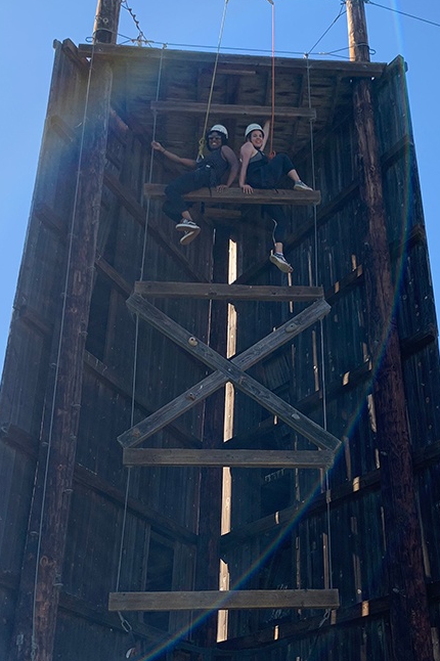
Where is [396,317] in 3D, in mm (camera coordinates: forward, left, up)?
(10392, -2220, 161)

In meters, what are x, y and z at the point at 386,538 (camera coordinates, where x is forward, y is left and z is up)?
(9.17, -1.84, -2.30)

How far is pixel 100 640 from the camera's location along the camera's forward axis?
9409 mm

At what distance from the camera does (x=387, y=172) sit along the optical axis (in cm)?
1145

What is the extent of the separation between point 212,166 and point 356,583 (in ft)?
17.8

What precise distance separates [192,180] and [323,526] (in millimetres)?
4665

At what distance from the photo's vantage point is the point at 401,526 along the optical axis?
9016 millimetres

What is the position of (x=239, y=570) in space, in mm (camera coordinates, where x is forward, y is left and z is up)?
(11417, -275, -3306)

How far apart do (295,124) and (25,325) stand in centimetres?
555

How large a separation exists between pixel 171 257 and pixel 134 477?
12.5 feet

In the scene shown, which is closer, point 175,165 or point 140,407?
point 140,407

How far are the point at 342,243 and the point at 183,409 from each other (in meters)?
4.00

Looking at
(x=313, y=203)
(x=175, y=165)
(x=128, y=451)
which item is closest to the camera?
(x=128, y=451)

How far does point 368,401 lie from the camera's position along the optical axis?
10324 millimetres

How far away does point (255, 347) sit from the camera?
9.85 metres

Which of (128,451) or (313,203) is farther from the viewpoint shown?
(313,203)

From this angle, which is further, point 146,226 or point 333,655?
point 146,226

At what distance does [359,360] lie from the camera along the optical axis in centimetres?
1073

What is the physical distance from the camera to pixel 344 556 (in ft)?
32.4

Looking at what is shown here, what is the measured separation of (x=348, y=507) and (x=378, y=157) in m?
4.85

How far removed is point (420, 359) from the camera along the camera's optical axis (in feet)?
32.4

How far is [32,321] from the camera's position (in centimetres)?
957

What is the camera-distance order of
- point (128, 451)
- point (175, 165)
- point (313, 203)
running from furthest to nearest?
point (175, 165)
point (313, 203)
point (128, 451)
